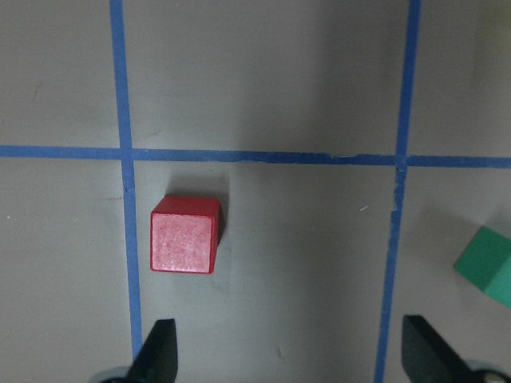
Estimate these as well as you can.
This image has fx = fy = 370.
A grasp on the red block requires a jaw opening of about 5.1cm.
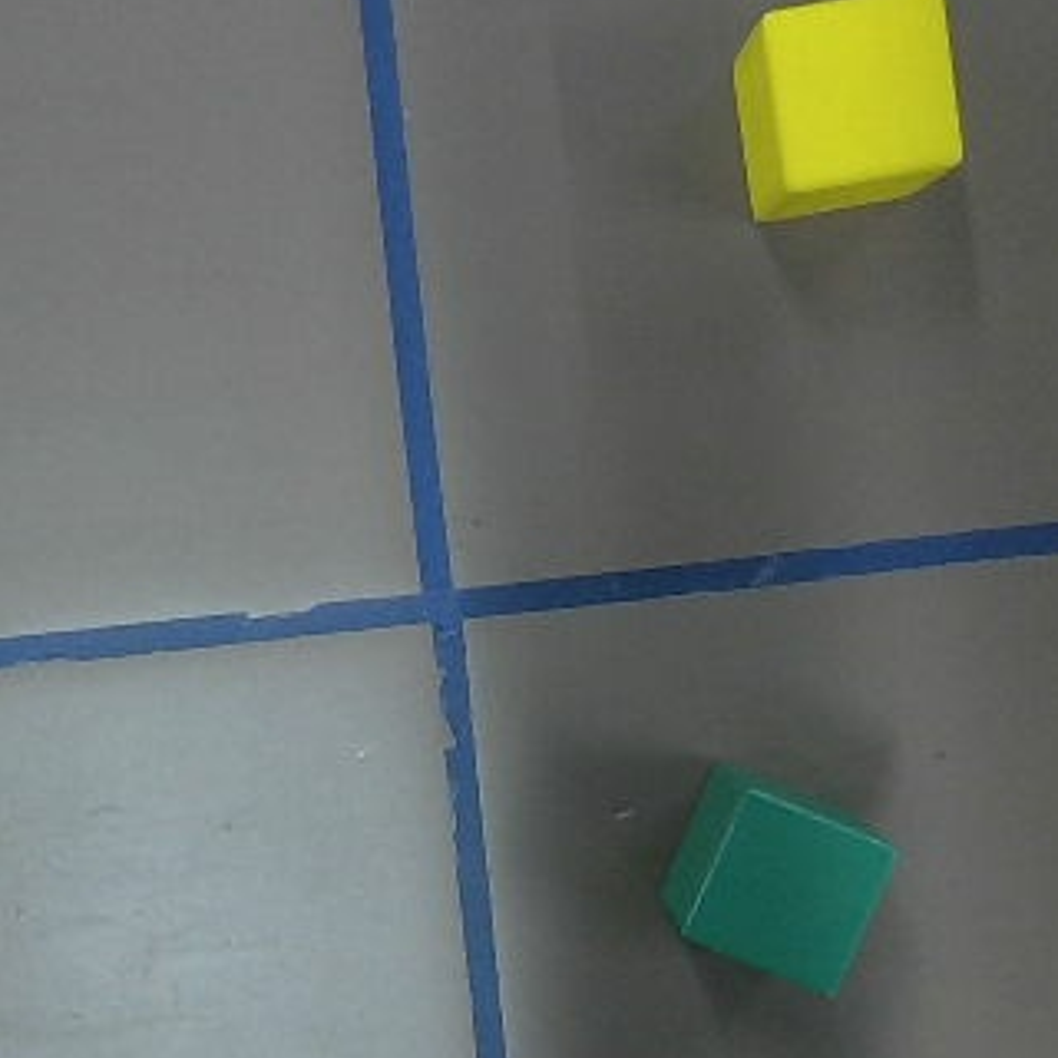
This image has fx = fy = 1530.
A grasp on the green cube requires a jaw opening of about 5.8cm.
